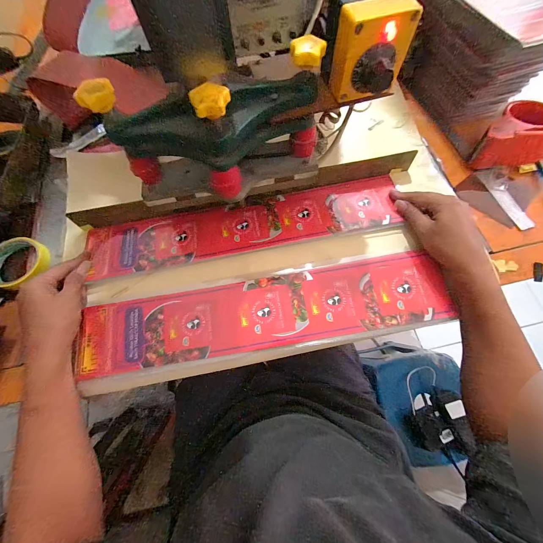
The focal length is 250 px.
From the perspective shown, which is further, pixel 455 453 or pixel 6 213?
pixel 455 453

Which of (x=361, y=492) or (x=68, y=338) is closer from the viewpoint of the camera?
(x=361, y=492)

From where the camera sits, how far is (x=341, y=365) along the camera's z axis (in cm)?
49.5

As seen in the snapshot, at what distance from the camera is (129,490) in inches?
13.18

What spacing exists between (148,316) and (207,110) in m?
0.293

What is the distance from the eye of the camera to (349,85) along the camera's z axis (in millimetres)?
279

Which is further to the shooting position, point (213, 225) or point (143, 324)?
point (213, 225)

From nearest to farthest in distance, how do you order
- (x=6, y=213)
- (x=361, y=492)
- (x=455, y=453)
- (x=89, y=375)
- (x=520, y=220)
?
(x=361, y=492) → (x=89, y=375) → (x=520, y=220) → (x=6, y=213) → (x=455, y=453)

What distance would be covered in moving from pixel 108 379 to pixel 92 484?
128 mm

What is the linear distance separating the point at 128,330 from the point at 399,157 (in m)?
0.528

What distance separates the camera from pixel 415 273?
0.374 meters

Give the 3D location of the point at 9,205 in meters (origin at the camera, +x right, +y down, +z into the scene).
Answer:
(-0.489, -0.123, 0.457)

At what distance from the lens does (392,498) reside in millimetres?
256

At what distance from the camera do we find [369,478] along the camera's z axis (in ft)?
0.941

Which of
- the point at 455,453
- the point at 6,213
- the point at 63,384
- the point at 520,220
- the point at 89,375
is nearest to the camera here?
the point at 63,384

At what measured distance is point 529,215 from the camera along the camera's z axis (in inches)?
16.32

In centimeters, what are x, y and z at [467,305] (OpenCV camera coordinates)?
(27.2, 4.7, 34.1)

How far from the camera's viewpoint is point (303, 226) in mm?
413

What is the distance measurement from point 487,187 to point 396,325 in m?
0.308

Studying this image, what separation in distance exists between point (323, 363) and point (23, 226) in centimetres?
66.1

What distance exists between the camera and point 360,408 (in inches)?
18.18

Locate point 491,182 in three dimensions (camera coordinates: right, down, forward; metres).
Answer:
(0.386, -0.157, 0.431)

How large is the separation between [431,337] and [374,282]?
0.933 m
